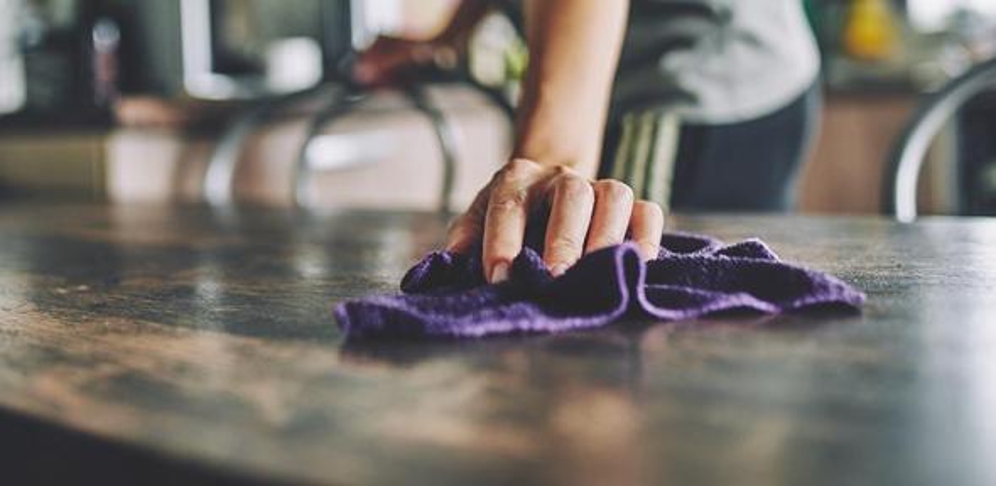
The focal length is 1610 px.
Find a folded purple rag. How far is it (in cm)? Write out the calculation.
Position in the image: (590, 289)
Endpoints: (336, 309), (863, 294)
Size in the image = √((863 − 336)² + (309 − 294)²) = 527 px
Actual size ≈ 25.0 cm
Distance = focal length × actual size / size in the image = 1610 × 25.0 / 527 = 76.4 cm
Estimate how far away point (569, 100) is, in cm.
109.4
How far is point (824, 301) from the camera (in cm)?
77.0
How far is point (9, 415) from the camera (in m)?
0.643
